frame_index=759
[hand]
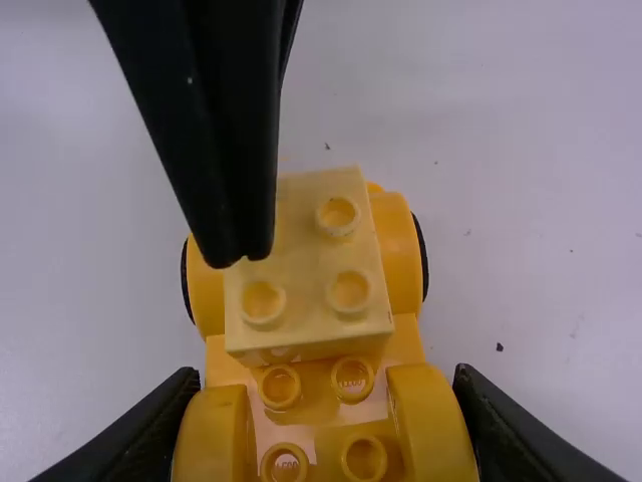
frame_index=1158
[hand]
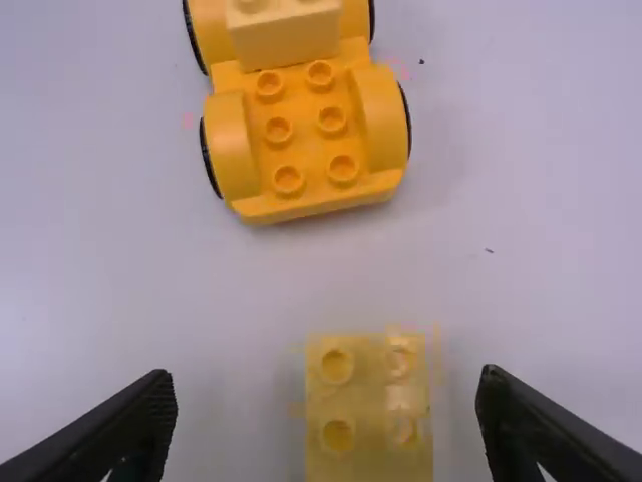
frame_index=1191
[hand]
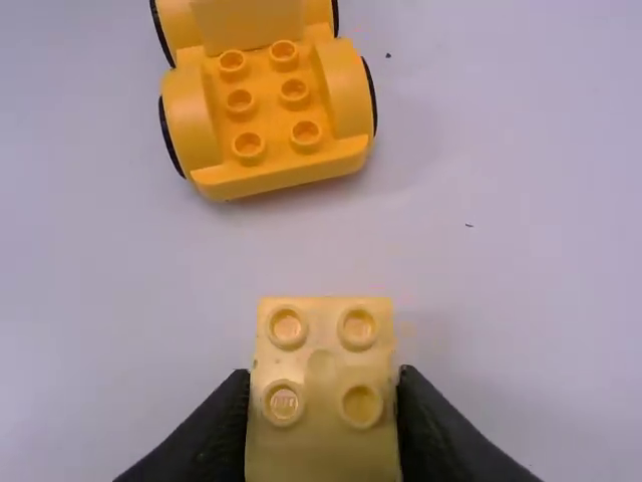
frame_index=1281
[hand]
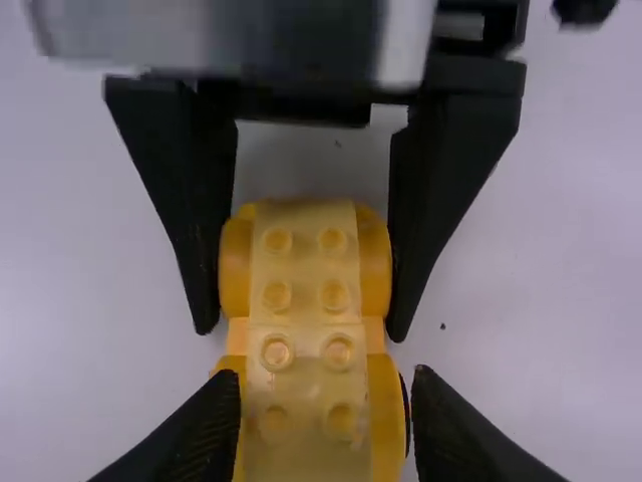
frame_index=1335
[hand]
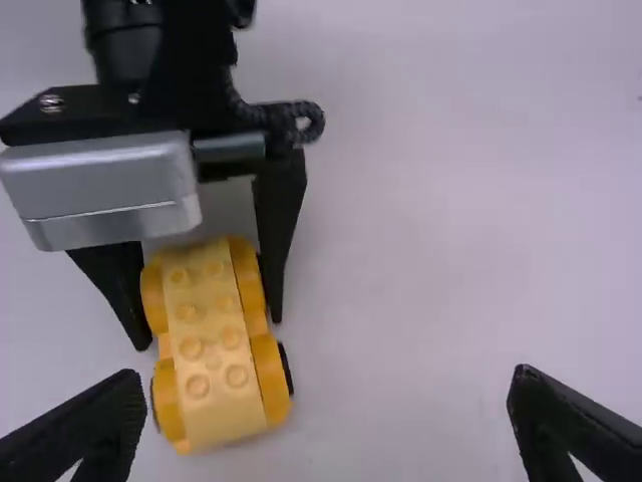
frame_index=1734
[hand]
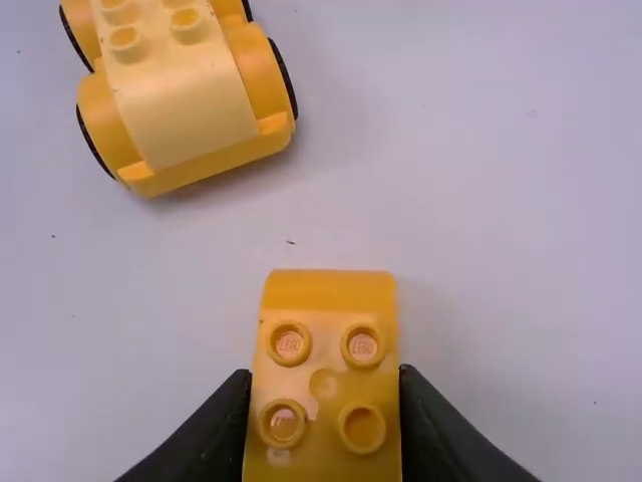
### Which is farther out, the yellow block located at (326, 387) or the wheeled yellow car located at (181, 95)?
wheeled yellow car

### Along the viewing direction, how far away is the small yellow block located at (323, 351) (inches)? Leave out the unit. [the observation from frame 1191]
3.5

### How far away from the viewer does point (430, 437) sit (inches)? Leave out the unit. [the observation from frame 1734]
2.6

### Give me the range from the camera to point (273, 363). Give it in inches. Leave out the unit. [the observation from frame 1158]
4.8

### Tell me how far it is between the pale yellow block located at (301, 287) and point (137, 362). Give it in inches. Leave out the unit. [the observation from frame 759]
2.5

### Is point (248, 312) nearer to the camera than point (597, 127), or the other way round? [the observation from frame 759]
point (248, 312)

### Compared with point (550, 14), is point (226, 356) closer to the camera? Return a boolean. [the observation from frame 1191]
True

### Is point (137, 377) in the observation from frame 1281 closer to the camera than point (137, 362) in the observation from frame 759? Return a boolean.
False

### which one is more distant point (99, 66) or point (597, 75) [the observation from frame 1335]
point (597, 75)

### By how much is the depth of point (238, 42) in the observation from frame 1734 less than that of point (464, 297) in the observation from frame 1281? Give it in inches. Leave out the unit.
1.7

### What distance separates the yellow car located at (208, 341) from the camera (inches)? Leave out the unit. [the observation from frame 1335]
6.5

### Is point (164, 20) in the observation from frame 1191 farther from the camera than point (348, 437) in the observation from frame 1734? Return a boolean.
True

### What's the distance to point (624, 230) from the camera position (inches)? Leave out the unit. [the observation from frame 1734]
4.5

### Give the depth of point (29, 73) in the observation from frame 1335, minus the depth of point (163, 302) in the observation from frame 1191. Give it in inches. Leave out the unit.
5.8

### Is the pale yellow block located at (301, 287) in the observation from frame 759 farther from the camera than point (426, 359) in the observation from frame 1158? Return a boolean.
False

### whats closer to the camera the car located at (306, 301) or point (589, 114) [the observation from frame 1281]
car located at (306, 301)

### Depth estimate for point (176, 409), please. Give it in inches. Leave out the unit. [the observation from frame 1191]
4.0

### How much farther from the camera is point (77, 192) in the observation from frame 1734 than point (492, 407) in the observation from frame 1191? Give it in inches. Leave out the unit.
1.2

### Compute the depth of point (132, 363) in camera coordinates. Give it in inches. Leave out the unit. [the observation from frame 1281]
5.5

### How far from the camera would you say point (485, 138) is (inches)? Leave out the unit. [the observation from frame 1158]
5.4

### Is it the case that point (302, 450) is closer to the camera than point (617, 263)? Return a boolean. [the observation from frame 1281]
True

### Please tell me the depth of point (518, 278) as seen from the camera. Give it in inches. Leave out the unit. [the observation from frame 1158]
4.9

